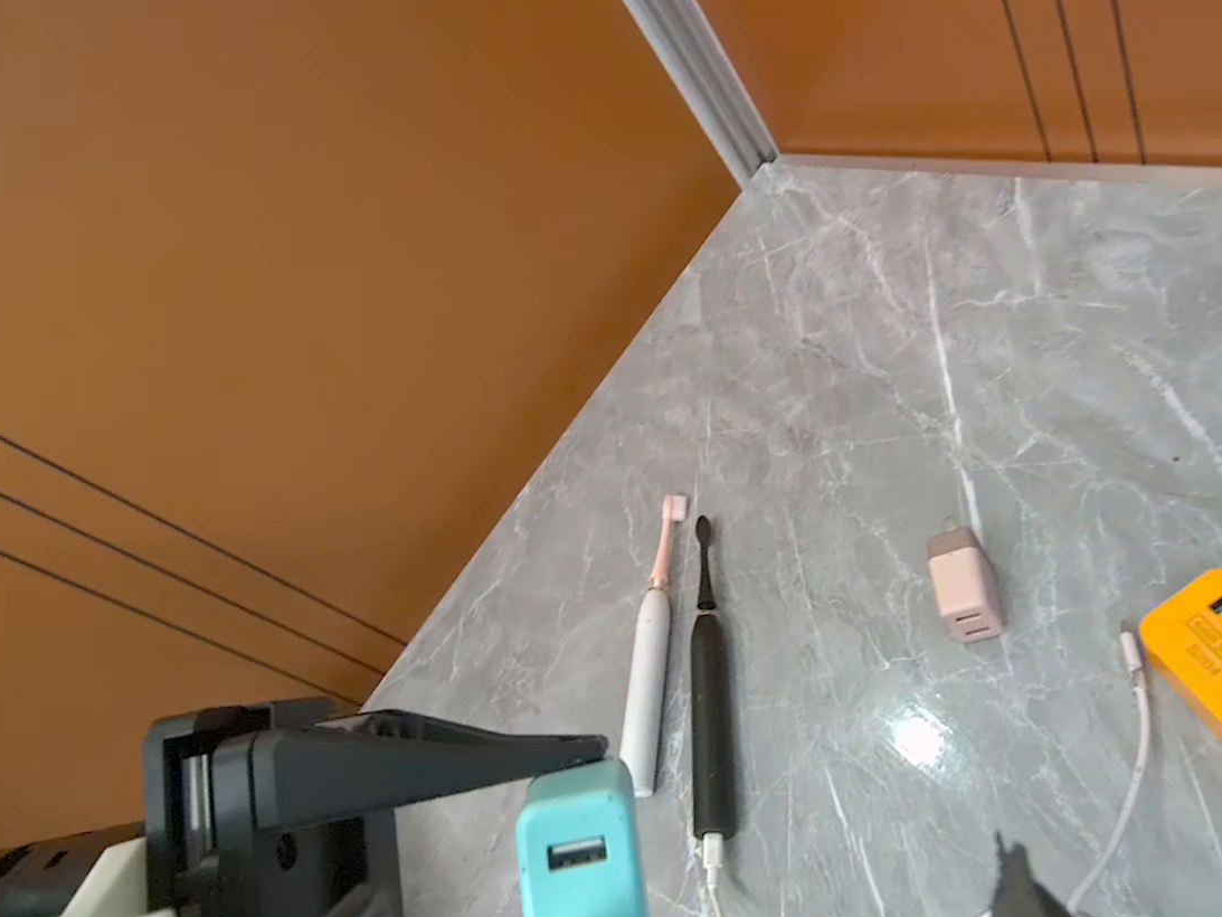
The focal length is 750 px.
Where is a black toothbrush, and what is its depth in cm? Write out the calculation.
Pixel: (709, 642)
Endpoints: (708, 519), (716, 863)
Apparent size = sqrt((716 - 708)^2 + (863 - 519)^2) = 344 px
Actual size: about 22.5 cm
Distance = focal length * actual size / apparent size = 750 * 22.5 / 344 = 49.1 cm
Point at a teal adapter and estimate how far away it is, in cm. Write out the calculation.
Pixel: (581, 880)
Endpoints: (520, 890), (641, 877)
Apparent size = sqrt((641 - 520)^2 + (890 - 877)^2) = 122 px
Actual size: about 2.6 cm
Distance = focal length * actual size / apparent size = 750 * 2.6 / 122 = 16.0 cm
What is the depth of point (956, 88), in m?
0.598
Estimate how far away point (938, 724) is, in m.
0.411
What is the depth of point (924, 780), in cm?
40.0
